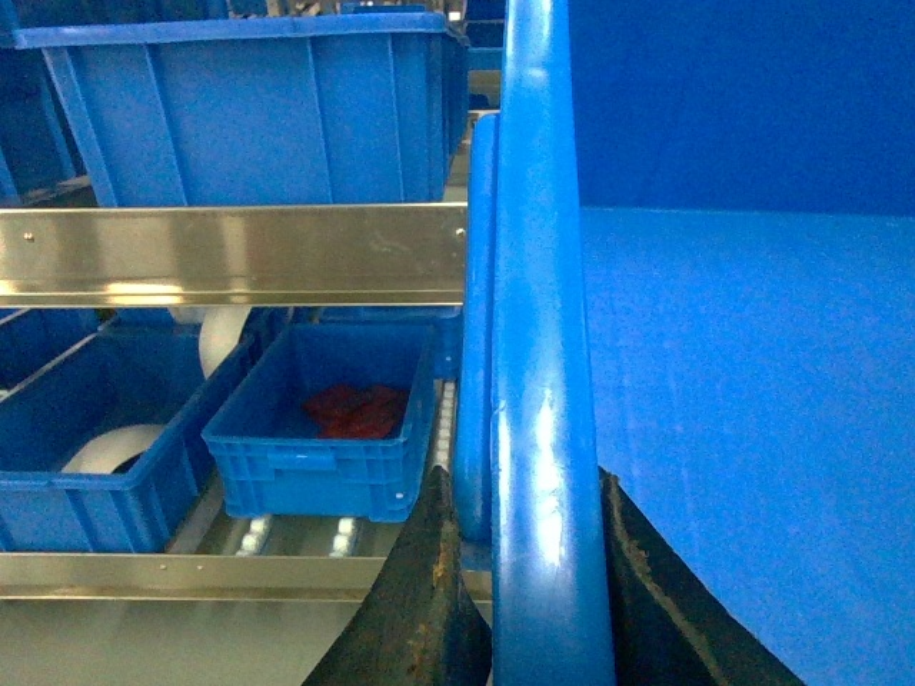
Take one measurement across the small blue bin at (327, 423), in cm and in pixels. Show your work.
True size ≈ 35.0 cm
Edge pixels: (210, 423), (431, 423)
Apparent size = 431 - 210 = 221 px
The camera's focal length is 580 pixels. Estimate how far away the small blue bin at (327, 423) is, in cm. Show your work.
Depth = focal length * true size / apparent size = 580 * 35.0 / 221 = 91.9 cm
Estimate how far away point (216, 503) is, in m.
0.969
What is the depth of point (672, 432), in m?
0.250
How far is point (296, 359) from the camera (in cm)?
118.4
